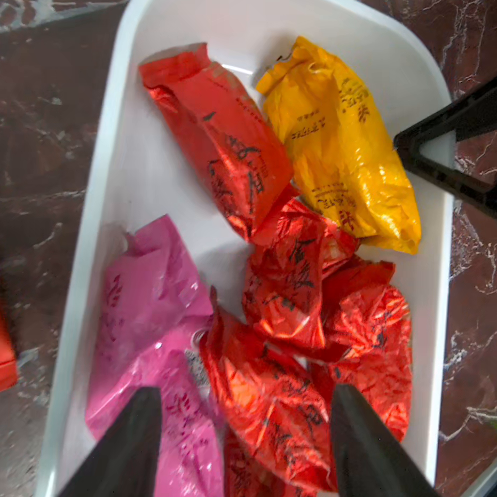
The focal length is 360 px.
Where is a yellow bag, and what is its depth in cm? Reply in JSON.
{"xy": [318, 106], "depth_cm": 18.3}
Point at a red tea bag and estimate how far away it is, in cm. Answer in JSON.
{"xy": [290, 266], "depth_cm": 17.3}
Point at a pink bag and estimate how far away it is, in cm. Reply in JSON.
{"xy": [158, 308], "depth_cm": 14.1}
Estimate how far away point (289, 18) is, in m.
0.182
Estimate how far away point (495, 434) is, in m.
0.279
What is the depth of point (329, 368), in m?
0.161
